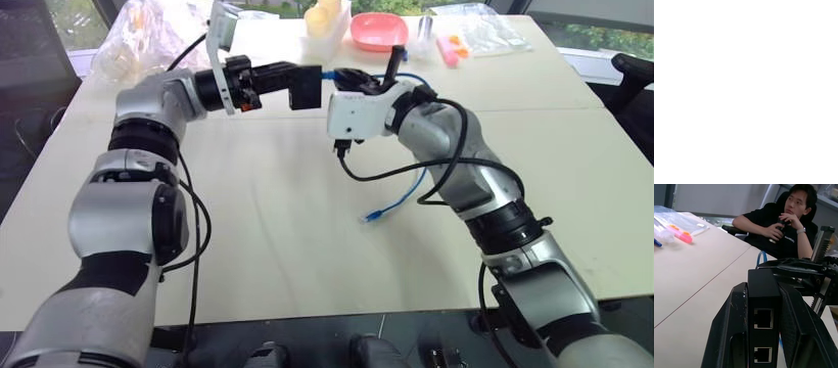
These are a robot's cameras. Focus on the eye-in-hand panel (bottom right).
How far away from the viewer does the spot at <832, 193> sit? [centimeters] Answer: 134.6 cm.
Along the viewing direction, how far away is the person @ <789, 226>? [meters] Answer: 0.991 m.
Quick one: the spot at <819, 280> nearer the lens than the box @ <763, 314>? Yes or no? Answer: No.
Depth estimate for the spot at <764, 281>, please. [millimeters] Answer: 90 mm.
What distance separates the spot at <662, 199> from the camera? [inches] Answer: 28.8 in.
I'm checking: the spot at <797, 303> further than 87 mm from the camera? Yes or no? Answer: No.
